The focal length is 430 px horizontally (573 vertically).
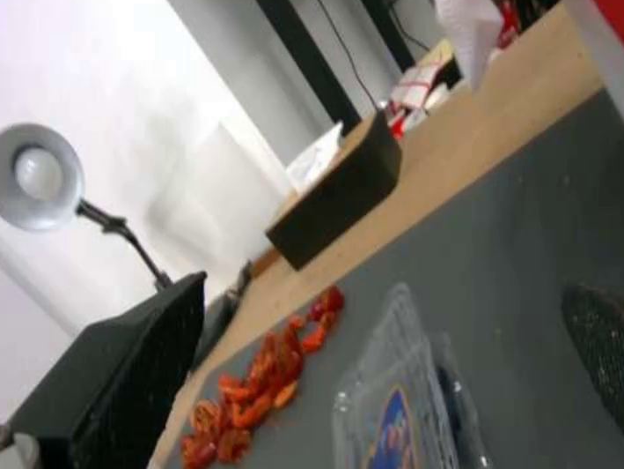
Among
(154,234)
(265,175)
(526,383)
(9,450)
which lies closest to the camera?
(9,450)

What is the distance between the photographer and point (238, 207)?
0.92 metres

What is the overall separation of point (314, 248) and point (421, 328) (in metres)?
0.36

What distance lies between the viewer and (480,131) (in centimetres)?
54.9

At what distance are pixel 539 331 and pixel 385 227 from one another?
0.32 metres

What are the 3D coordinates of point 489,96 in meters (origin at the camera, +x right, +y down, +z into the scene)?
(0.251, -0.145, 0.592)

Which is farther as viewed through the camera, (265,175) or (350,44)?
(350,44)

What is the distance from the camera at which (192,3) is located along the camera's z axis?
849 millimetres

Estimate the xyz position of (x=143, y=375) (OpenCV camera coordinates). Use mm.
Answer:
(-33, 21, 88)

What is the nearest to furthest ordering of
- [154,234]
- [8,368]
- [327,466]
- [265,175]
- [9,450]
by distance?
[9,450] < [327,466] < [265,175] < [154,234] < [8,368]

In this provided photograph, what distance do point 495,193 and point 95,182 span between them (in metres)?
0.93

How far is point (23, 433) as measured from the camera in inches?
2.77

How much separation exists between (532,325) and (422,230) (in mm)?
217

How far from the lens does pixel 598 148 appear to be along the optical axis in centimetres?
35.5

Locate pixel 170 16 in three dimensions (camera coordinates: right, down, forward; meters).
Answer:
(-0.251, -0.291, 0.809)

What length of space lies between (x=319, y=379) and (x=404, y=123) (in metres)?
0.78

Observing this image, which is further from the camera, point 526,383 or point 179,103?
point 179,103

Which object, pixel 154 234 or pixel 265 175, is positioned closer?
pixel 265 175

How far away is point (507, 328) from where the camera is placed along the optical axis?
0.32m

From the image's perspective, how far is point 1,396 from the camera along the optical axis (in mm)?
1337

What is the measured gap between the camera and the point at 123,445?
80 millimetres

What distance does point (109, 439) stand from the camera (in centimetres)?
7.6

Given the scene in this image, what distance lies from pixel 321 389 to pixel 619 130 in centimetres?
33.8
